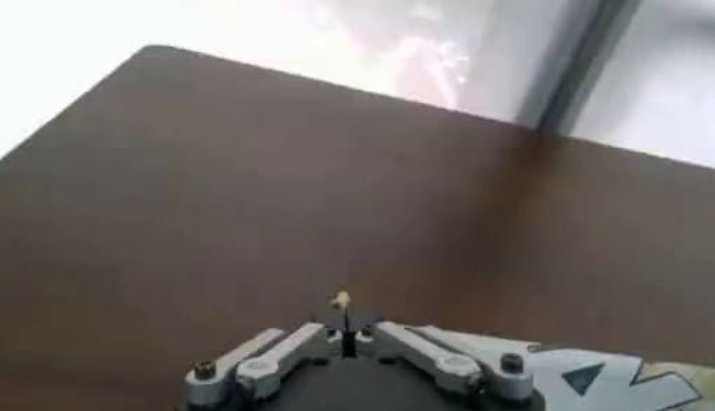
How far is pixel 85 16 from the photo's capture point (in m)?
0.59

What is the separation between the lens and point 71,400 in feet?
0.59

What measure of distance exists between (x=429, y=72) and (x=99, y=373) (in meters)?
0.60

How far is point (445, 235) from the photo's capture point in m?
0.34

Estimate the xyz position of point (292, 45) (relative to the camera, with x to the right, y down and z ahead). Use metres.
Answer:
(-0.092, -0.222, 0.639)

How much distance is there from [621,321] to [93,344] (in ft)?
1.00

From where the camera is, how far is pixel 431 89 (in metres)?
0.69

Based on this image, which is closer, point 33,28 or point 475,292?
point 475,292

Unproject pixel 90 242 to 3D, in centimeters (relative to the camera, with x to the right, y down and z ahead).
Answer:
(-14.9, 2.1, 24.8)

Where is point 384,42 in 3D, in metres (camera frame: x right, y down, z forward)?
(0.037, -0.227, 0.650)

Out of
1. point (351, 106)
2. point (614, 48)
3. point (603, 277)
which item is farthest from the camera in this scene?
point (614, 48)

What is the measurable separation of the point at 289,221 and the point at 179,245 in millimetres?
73

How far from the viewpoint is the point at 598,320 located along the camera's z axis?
30.4 cm

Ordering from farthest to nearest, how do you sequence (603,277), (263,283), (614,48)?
(614,48), (603,277), (263,283)

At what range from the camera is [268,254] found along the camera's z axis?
0.28m

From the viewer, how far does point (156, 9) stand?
0.59 m

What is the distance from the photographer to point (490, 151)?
46.4 centimetres

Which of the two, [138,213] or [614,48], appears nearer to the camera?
[138,213]

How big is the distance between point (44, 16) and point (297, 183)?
1.630 ft

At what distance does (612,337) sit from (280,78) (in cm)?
38.1

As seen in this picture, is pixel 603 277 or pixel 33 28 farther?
pixel 33 28

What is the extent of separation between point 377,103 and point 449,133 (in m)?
0.08

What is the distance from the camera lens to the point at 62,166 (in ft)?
0.97
